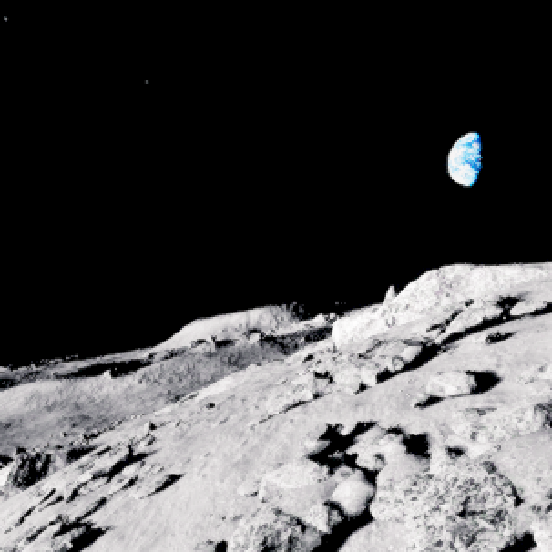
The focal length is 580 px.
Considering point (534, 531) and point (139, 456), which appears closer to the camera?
point (534, 531)

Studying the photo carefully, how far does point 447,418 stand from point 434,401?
962mm

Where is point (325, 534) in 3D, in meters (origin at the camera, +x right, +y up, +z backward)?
(0.76, -3.98, -8.55)

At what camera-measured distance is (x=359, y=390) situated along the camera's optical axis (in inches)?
564

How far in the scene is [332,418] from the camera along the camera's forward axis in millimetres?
13505

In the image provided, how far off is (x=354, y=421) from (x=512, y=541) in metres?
5.59

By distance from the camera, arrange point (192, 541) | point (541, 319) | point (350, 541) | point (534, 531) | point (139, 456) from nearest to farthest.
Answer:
point (534, 531) → point (350, 541) → point (192, 541) → point (541, 319) → point (139, 456)

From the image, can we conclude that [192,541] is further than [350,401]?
No

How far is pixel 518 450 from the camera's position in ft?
25.1

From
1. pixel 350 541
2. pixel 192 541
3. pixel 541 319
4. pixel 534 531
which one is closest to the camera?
pixel 534 531

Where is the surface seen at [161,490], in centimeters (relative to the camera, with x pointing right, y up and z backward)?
(-286, -549, -1445)

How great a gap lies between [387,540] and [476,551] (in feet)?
5.62

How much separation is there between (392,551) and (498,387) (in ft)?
13.8

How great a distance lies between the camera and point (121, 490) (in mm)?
16645

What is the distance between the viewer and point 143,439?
24.5 metres

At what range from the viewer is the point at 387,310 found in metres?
25.8

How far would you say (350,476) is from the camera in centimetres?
945

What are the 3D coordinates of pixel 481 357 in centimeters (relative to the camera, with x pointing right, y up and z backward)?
(448, -184, -1229)

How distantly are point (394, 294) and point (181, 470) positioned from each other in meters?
18.4

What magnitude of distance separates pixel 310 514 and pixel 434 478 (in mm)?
2047

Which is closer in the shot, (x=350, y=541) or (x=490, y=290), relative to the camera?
(x=350, y=541)

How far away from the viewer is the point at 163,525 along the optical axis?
40.1 feet

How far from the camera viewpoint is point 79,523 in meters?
15.5
